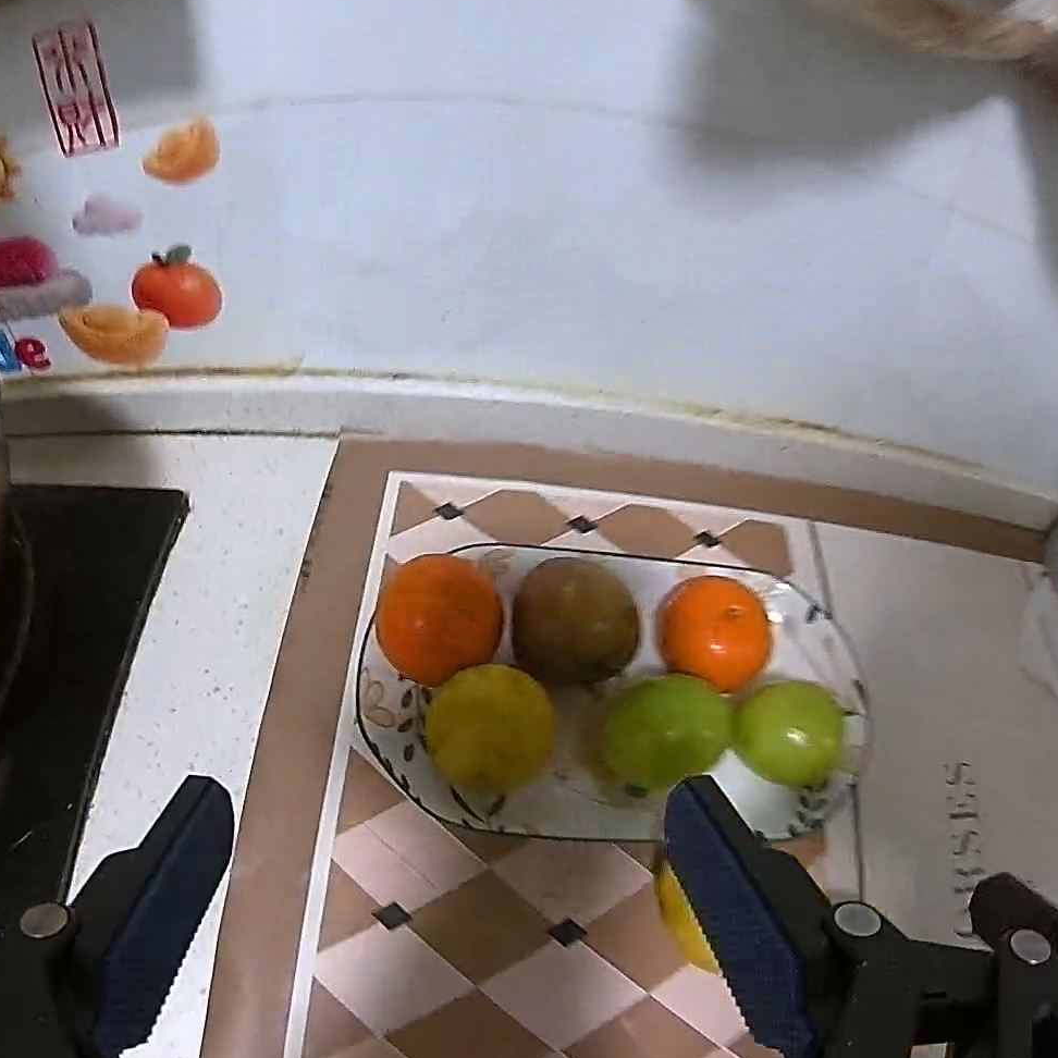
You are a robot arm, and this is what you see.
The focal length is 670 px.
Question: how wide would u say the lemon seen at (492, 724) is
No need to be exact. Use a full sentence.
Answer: The true width of the lemon seen at (492, 724) is 2 inches.

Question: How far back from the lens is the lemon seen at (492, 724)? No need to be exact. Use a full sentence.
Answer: The range from the camera to the lemon seen at (492, 724) is 11 inches.

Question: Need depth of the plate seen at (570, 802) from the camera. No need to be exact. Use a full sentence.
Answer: The range from the camera to the plate seen at (570, 802) is 12 inches.

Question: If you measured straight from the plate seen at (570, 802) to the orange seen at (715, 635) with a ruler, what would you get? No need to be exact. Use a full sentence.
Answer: The segment joining the plate seen at (570, 802) and the orange seen at (715, 635) has a length of 4 inches.

